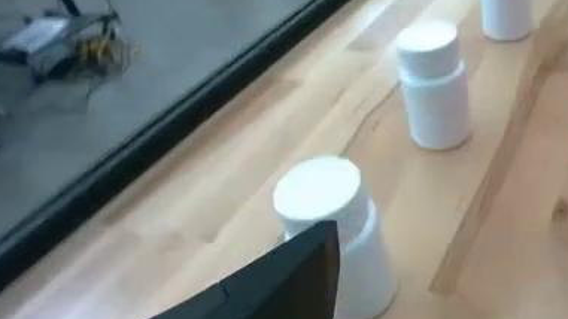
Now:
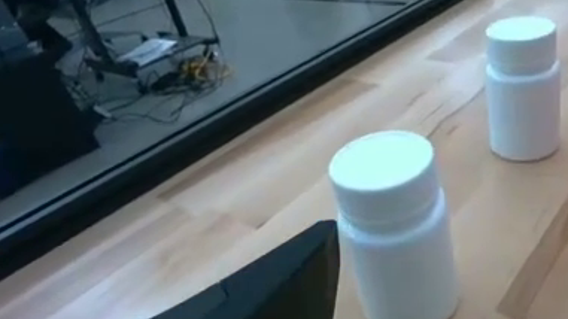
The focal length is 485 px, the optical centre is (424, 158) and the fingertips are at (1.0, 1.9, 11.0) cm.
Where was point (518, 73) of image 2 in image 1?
[429, 77]
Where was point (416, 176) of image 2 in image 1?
[348, 201]
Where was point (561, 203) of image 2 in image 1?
[476, 187]
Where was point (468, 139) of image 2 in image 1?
[392, 131]
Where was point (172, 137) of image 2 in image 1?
[106, 164]
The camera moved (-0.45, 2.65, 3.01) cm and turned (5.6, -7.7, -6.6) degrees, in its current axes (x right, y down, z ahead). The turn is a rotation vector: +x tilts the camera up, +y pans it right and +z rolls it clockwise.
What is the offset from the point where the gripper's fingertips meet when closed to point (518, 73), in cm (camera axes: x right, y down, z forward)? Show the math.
In image 1: (429, 77)
Lens distortion: small
With the camera's turn undone = (429, 77) rotated by (-5.6, 7.7, 6.6) degrees = (501, 129)
Disparity in y = 129 - 73 = 56 px
Pixels from centre = 129 - 158 = -29 px
Depth = (focal length × move down - pixels from centre × move ahead) / disparity = (485 × 2.65 - (-29) × 3.01) / 56 = (1285.25 - (-87.29)) / 56 = 1372.54 / 56 = 24.5 cm
Right of the camera = (x - centre x) × depth / focal length = (518 - 424) × 24.5 / 485 = 4.7 cm
Down from the camera = (y - centre y) × depth / focal length = (73 - 158) × 24.5 / 485 = -4.3 cm
From the fingertips = (right, down, depth) - fingertips = (4.7, -4.3, 24.5) - (1.0, 1.9, 11.0) = (3.7, -6.2, 13.5) cm
Between the fingers? no
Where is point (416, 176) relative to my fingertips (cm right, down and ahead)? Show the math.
In image 1: (348, 201)
Lens distortion: small
With the camera's turn undone = (348, 201) rotated by (-5.6, 7.7, 6.6) degrees = (406, 243)
Disparity in y = 243 - 176 = 67 px
Pixels from centre = 243 - 158 = 85 px
Depth = (focal length × move down - pixels from centre × move ahead) / disparity = (485 × 2.65 - 85 × 3.01) / 67 = (1285.25 - 255.85) / 67 = 1029.4 / 67 = 15.4 cm
Right of the camera = (x - centre x) × depth / focal length = (416 - 424) × 15.4 / 485 = -0.3 cm
Down from the camera = (y - centre y) × depth / focal length = (176 - 158) × 15.4 / 485 = 0.6 cm
From the fingertips = (right, down, depth) - fingertips = (-0.3, 0.6, 15.4) - (1.0, 1.9, 11.0) = (-1.3, -1.3, 4.4) cm
Between the fingers? no
